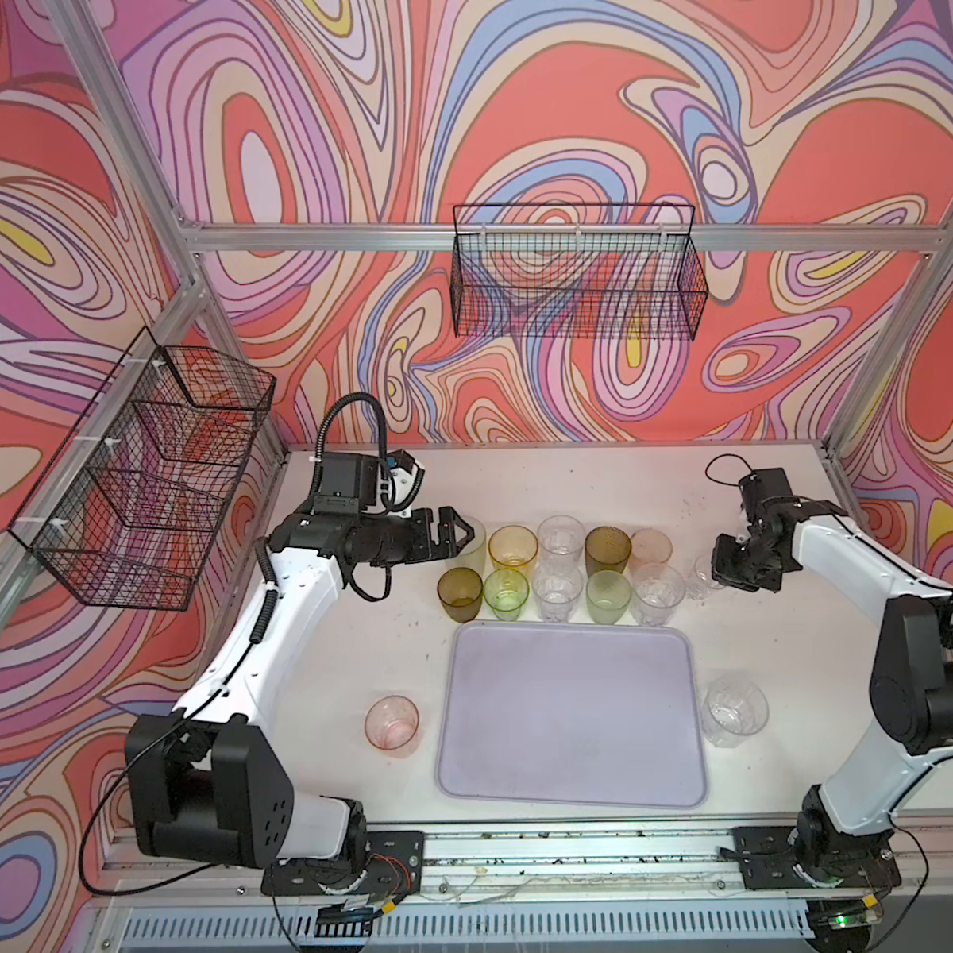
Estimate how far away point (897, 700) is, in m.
0.51
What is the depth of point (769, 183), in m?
0.88
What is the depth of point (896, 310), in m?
1.02
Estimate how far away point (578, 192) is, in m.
0.90
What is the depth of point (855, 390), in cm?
116.5
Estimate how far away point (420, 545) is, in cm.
72.3
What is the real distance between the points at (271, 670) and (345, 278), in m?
0.73
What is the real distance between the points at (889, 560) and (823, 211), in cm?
62.1
